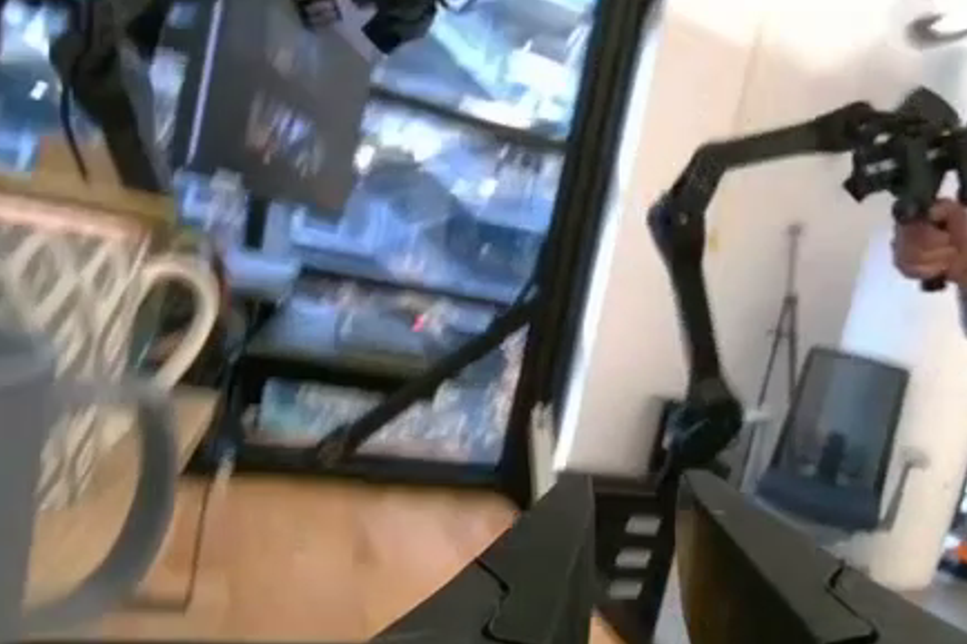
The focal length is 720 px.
[request] how far should the hand go to the side and up or down to be in front of the handle at 168,268
Give it in centimetres.
[reply] 17.4 cm to the left, 0.0 cm up
[request] Tell me the horizontal and vertical moves to align the end effector with the white mug at 59,268. Give it in centimetres.
[reply] 17.9 cm to the left, 1.1 cm up
